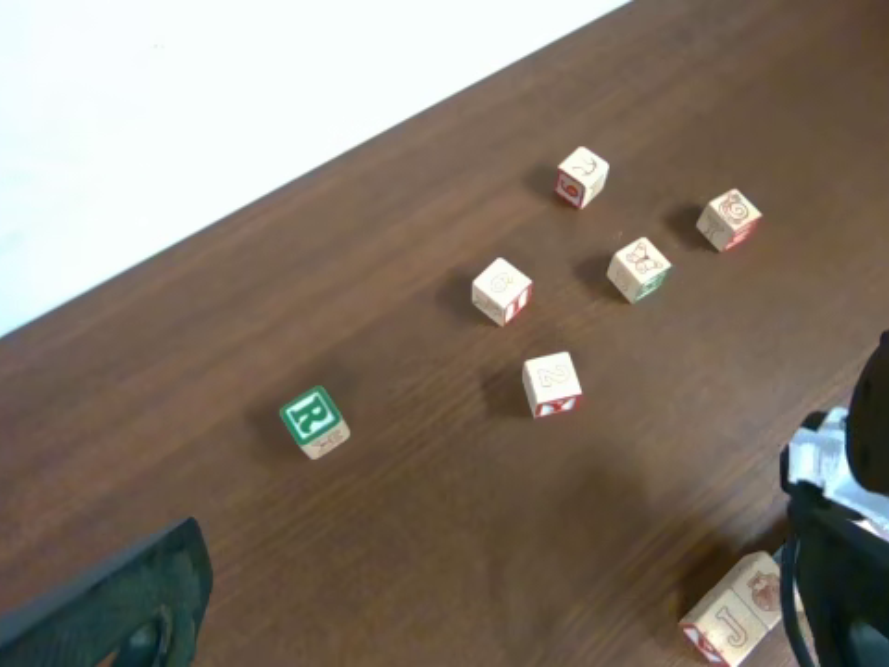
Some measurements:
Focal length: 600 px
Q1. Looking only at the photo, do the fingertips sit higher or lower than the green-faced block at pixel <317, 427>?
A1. The fingertips are lower in the photo.

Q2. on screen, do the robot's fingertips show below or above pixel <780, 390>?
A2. In the camera image, the robot's fingertips are below pixel <780, 390>.

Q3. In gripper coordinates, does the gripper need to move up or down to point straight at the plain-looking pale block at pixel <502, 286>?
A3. Go down.

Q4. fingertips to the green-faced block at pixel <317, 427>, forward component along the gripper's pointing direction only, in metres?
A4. 0.235m.

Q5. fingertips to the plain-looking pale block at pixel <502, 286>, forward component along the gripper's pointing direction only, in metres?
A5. 0.321m.

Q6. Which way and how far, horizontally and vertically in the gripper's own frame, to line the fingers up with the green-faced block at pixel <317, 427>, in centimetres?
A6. Go 11.6cm to the left and 14.1cm down.

